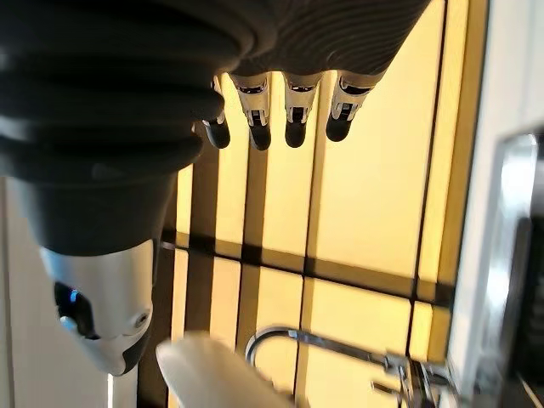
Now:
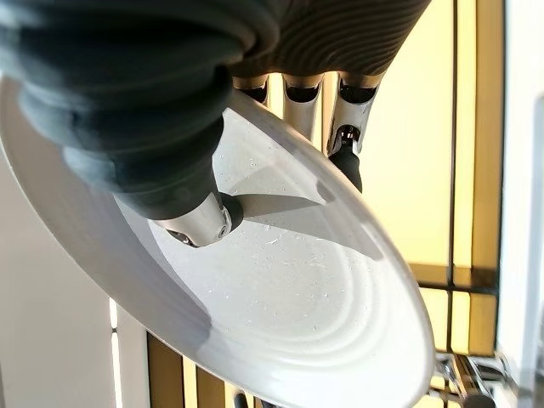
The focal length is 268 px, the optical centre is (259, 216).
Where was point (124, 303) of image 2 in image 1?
hidden
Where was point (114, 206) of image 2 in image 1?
hidden
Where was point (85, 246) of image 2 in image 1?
hidden
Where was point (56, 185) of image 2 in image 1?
hidden
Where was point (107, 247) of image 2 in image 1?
hidden
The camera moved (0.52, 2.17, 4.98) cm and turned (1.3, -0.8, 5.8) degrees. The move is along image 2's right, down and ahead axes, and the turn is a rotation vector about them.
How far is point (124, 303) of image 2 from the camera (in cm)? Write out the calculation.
In image 1: hidden, so can't triangulate
Depth by eye ≈ 20.2 cm
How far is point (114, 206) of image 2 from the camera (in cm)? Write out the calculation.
In image 1: hidden, so can't triangulate
Depth by eye ≈ 19.1 cm
